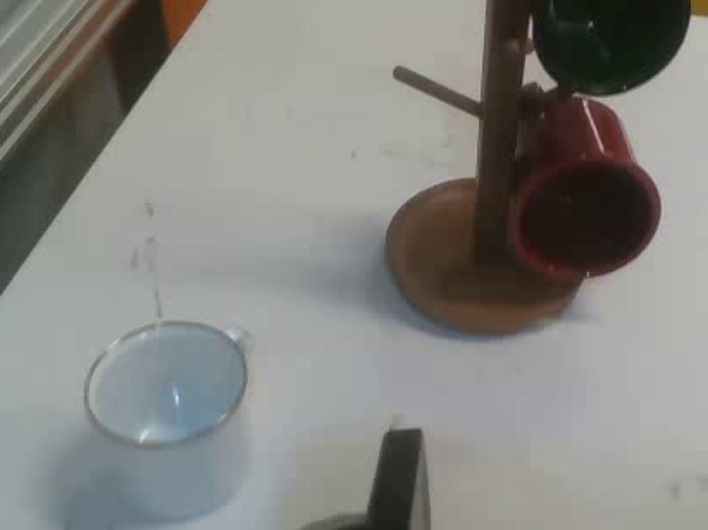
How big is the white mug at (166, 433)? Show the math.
True size ≈ 11.2 cm
Opposite edges: (166, 322), (166, 518)
Apparent size = 518 − 322 = 196 px
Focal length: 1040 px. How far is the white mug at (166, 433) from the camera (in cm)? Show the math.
Depth = focal length × true size / apparent size = 1040 × 11.2 / 196 = 59.4 cm
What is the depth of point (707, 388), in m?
0.686
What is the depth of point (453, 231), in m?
0.755
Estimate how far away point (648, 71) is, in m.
0.603
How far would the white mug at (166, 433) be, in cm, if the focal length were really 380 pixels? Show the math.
Depth = focal length × true size / apparent size = 380 × 11.2 / 196 = 21.7 cm
